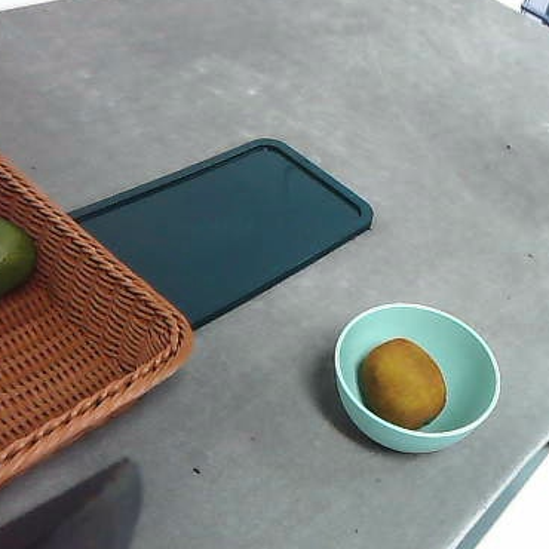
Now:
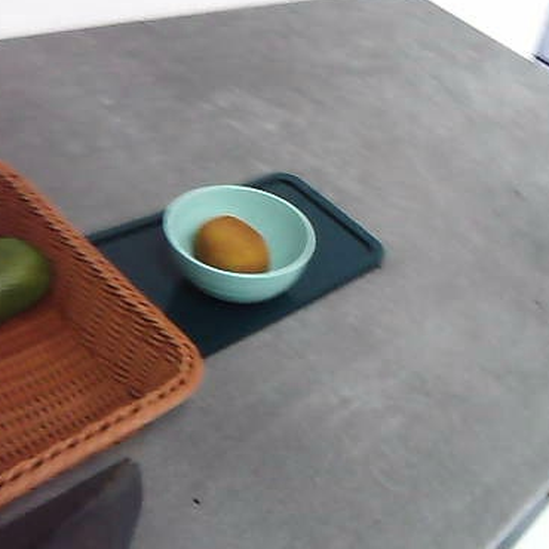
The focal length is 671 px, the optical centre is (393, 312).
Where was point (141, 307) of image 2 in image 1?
[127, 281]
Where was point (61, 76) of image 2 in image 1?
[35, 51]
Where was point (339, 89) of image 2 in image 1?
[320, 50]
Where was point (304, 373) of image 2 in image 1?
[298, 338]
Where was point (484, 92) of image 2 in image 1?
[469, 45]
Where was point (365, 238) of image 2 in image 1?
[354, 200]
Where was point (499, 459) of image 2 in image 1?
[497, 413]
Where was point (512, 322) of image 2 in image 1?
[506, 277]
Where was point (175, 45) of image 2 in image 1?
[150, 13]
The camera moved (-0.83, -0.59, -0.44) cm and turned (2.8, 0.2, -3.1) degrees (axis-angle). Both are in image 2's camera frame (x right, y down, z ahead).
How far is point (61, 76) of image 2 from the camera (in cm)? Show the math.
Same point in image 1: (35, 51)
Lens distortion: small
Without the rotation = (35, 51) rotated by (-2.8, -0.2, 3.1) degrees = (52, 69)
Disparity in x = 52 - 61 = -9 px, too small to triangulate
Depth by eye: about 76.1 cm
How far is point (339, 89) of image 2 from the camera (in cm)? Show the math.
Same point in image 1: (320, 50)
Lens distortion: small
Without the rotation = (320, 50) rotated by (-2.8, -0.2, 3.1) degrees = (332, 83)
Disparity in x = 332 - 339 = -7 px, too small to triangulate
Depth by eye: about 90.3 cm
